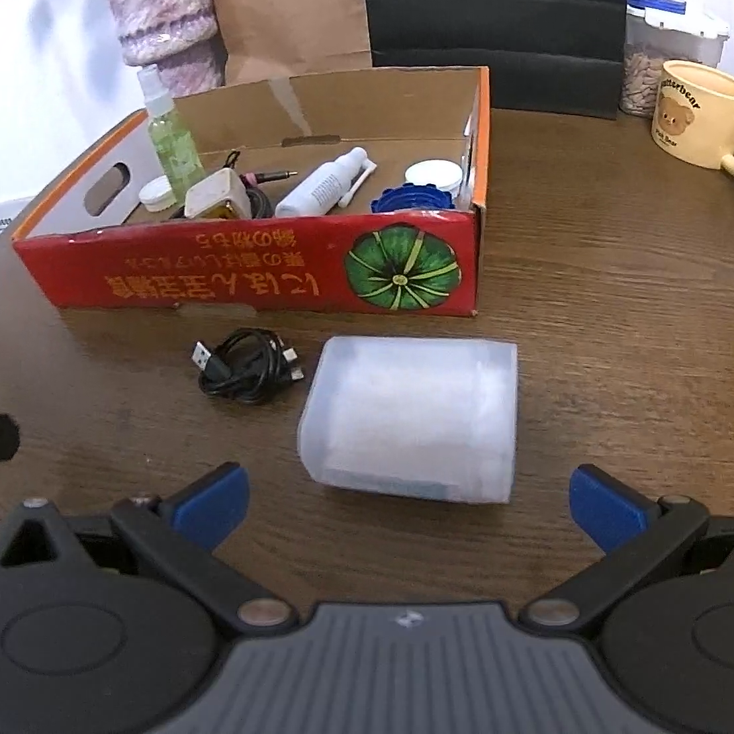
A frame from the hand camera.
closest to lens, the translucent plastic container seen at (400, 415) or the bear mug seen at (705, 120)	The translucent plastic container
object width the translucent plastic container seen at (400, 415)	8.2 centimetres
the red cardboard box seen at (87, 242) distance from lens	25.1 centimetres
